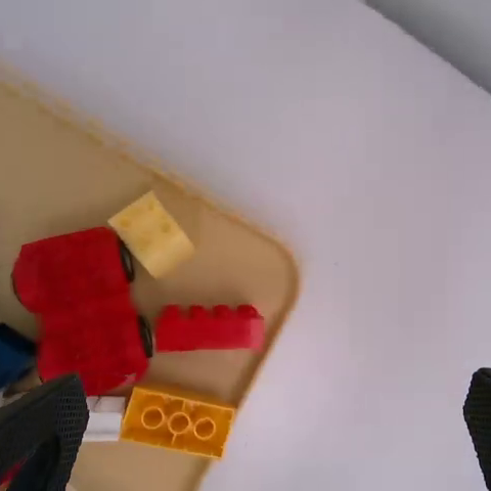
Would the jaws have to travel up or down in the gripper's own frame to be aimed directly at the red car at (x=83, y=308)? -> Down
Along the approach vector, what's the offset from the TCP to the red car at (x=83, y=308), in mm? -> Around 118 mm
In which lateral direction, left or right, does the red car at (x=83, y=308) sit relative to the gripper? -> Left
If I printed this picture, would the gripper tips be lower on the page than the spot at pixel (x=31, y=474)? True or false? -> False
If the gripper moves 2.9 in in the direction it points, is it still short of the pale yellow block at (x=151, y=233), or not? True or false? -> True
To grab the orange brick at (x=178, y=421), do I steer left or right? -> Left
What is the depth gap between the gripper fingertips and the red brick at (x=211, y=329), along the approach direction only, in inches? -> Around 5 in
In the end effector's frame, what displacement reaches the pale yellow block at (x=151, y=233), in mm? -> Left 77 mm, down 27 mm, forward 156 mm
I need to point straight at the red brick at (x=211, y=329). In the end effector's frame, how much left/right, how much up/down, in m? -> Left 0.04 m, down 0.08 m
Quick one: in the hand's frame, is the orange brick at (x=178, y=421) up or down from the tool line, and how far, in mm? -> Down 130 mm
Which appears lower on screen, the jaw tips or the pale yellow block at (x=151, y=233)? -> The jaw tips
